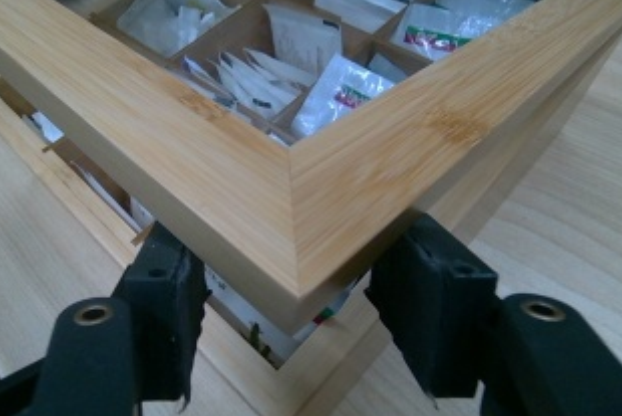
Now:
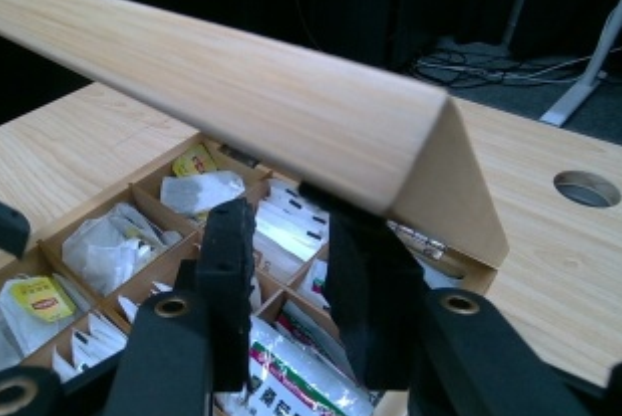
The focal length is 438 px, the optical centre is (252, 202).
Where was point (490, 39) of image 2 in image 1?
out of view
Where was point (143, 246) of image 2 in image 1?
[205, 15]
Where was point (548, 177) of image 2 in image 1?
out of view
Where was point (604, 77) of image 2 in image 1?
out of view
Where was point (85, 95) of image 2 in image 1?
out of view
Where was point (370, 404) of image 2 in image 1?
hidden
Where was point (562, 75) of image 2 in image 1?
out of view
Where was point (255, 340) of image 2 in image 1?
[343, 83]
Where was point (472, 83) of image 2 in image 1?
out of view
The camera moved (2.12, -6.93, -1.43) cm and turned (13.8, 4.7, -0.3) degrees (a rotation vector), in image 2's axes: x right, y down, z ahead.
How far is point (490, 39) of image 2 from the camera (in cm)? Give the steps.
Same point in image 1: out of view, so can't triangulate
Estimated depth ~ 234.1 cm
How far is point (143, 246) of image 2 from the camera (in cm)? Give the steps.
Same point in image 1: (205, 15)
Lens distortion: small
Without the rotation = (205, 15) rotated by (-13.8, -4.7, 0.3) degrees = (173, 128)
Parallax in y = 128 - 246 = -118 px
Pixels from centre = 128 - 202 = -74 px
Depth = (focal length * move down - pixels from centre * move ahead) / parallax = (438 * (-6.93) - (-74) * (-1.43)) / (-118) = (-3035.34 - 105.82) / (-118) = -3141.16 / (-118) = 26.6 cm
